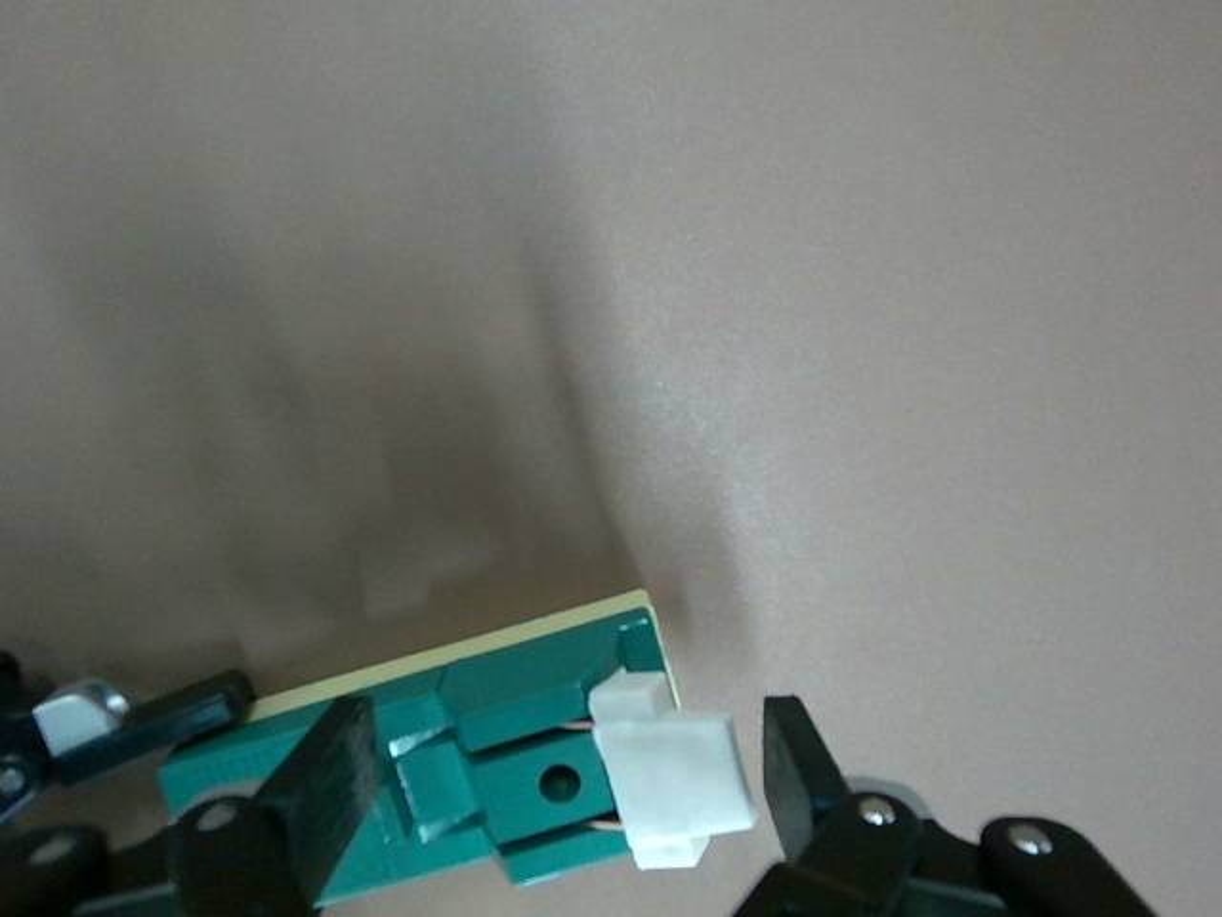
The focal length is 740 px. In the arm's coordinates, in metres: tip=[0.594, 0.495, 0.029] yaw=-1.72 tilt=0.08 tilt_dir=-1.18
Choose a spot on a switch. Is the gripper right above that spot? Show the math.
Switch: pixel (478, 736)
Spot straight below the gripper: (567, 730)
Error right in the picture ≈ -0.019 m
Error up in the picture ≈ 0.003 m
Picture right, in the arm's axes = (cos(yaw), sin(yaw)) = (cos(-1.72), sin(-1.72)) = (-0.149, -0.989)
Picture up, in the arm's axes = (-sin(yaw), cos(yaw)) = (0.989, -0.149)
Move = error right × picture right + error up × picture up = -0.019 × (-0.149, -0.989) + 0.003 × (0.989, -0.149) = (0.006, 0.018) m
Goal = tip + move = (0.594, 0.495) + (0.006, 0.018) = (0.600, 0.513) m
Length of the move = √(0.006² + 0.018²) = 0.019 m
Lined up (within 0.02 m)? 0.019 < 0.02, so yes
